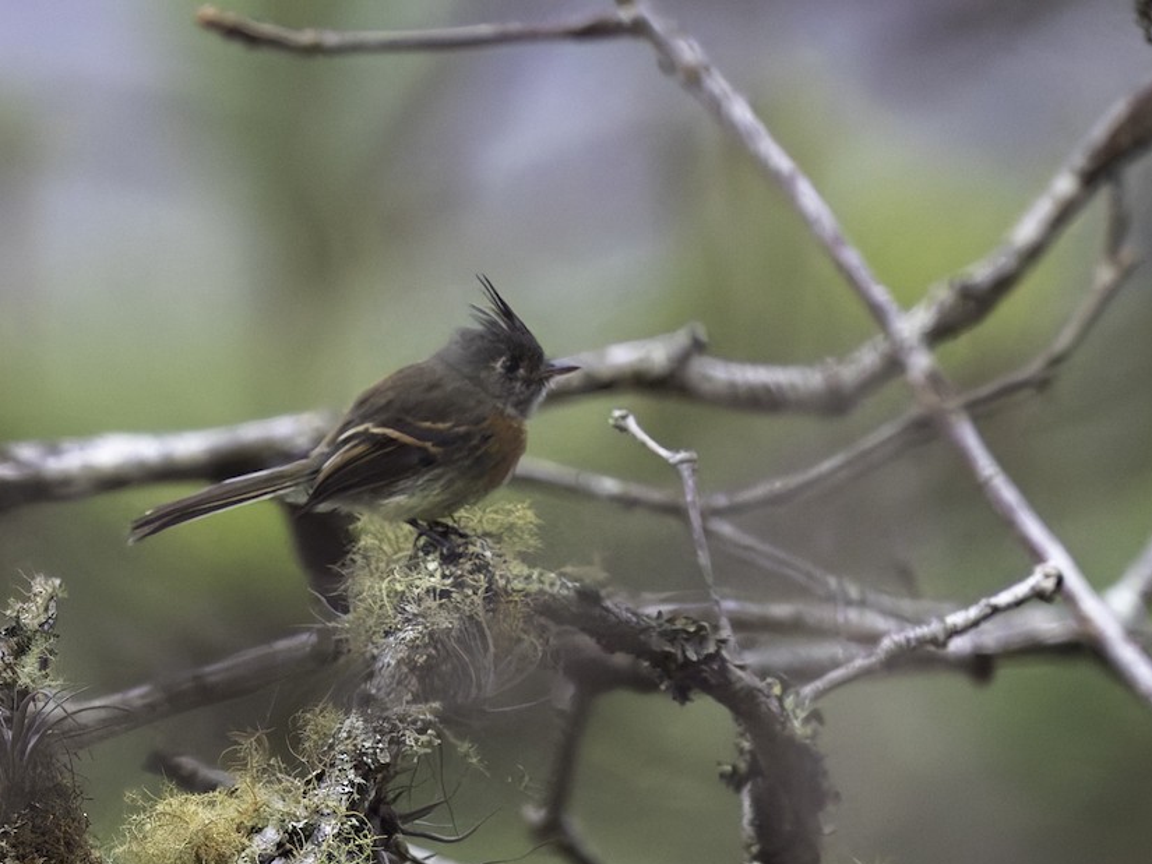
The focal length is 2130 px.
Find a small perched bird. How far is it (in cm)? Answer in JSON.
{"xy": [409, 436], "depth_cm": 53.5}
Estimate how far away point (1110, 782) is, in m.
0.73
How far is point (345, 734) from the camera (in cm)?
39.9
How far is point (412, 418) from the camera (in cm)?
54.4
